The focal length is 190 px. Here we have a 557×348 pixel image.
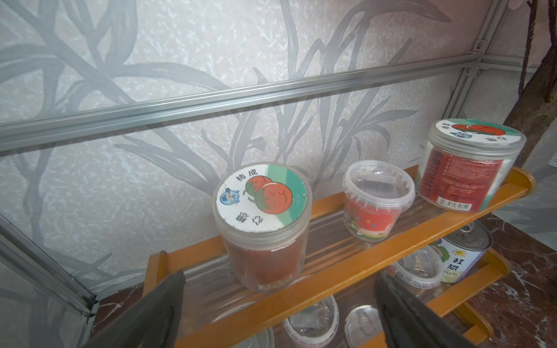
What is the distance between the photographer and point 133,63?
320 millimetres

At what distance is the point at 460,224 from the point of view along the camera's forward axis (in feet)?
0.77

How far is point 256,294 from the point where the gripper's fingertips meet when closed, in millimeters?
109

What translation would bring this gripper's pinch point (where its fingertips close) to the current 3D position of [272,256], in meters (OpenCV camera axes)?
(-0.004, 0.010, 0.056)

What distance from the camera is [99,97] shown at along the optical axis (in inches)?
12.75

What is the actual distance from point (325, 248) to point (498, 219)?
0.73m

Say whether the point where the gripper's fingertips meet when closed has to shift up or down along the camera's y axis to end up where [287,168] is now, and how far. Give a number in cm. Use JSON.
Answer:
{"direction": "up", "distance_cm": 5.5}

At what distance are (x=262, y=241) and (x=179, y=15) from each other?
364 millimetres

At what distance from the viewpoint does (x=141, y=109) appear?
1.076 ft

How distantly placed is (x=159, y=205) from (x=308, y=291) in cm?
41.4

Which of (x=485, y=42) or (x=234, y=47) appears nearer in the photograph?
(x=234, y=47)

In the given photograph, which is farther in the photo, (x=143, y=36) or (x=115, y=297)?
(x=115, y=297)

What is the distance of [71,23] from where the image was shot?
0.897ft

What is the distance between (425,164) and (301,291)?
0.22m

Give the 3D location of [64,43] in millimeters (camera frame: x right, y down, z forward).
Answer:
(-306, -174, 280)

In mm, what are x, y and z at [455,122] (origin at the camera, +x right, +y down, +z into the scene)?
(234, -63, 256)

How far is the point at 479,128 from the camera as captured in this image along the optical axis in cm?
23.6

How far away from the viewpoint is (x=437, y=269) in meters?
0.27

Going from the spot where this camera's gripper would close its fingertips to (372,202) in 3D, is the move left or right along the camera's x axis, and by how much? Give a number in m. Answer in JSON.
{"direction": "right", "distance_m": 0.091}

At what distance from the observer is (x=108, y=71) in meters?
0.31

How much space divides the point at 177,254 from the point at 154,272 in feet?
0.10

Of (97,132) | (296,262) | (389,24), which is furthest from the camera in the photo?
(389,24)

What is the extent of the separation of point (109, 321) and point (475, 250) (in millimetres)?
702

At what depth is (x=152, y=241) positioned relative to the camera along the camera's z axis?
1.636 feet

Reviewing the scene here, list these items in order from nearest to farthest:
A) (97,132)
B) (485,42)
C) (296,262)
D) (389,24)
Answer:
(296,262) → (97,132) → (389,24) → (485,42)

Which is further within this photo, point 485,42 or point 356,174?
point 485,42

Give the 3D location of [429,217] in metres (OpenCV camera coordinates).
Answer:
(0.189, 0.052, 0.242)
